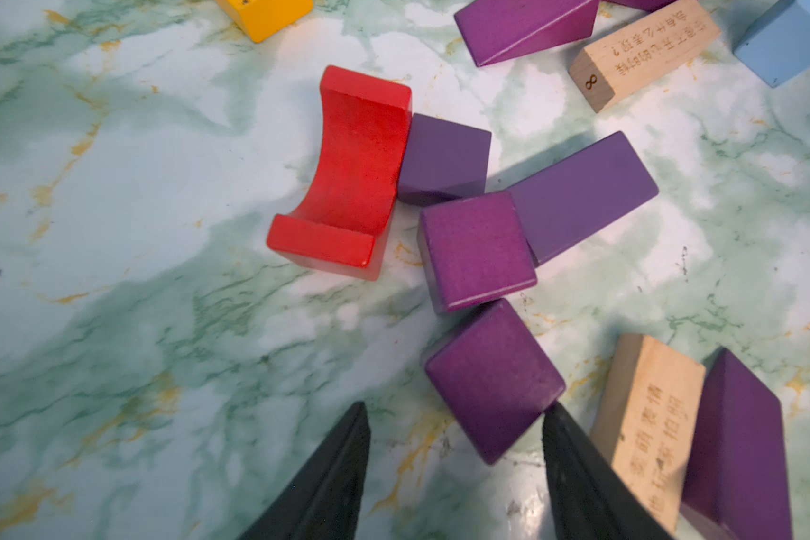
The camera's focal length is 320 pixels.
Prompt: Which way would a fan aimed from the red block at (332,234) at the purple cube at (496,379) push the air, right or left as seen by the camera?
Response: Right

Prompt: If the box drawn around the purple cube at (496,379) is expanded until it covers the red block at (332,234) too, which vertical edge of the box stays where it was, the left or right one?
Response: Right

